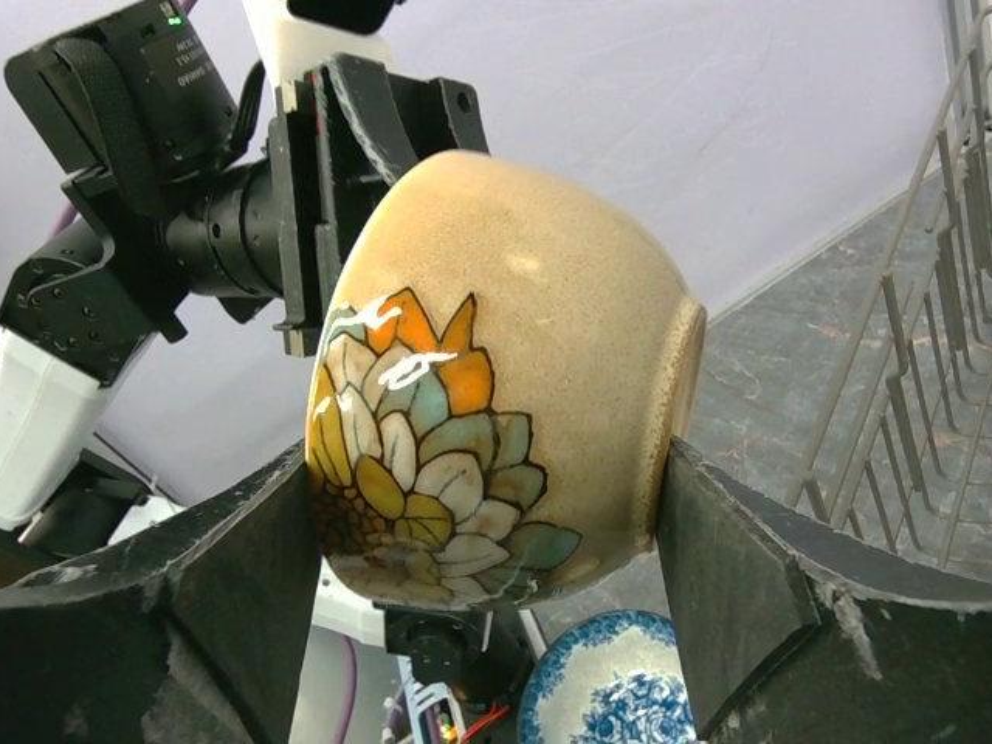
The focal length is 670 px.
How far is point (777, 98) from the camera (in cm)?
71.9
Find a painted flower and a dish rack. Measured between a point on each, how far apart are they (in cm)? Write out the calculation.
Painted flower: pixel (427, 476), depth ~ 11.8 cm
Dish rack: pixel (983, 450), depth ~ 47.4 cm
Gap in the image plane ~ 36.0 cm
Depth gap = 47.4 - 11.8 = 35.6 cm
Total distance = sqrt(gap in the image plane**2 + depth gap**2) = sqrt(36.0**2 + 35.6**2) = 50.6 cm
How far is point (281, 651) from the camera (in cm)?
11.1
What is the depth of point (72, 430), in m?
0.373
